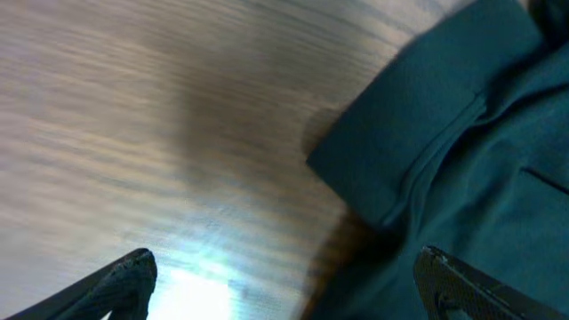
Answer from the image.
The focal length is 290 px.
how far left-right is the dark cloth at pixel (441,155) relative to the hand Right: 4.2 inches
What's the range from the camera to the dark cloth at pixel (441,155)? Around 7.8 inches
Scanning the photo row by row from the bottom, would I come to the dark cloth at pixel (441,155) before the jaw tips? No
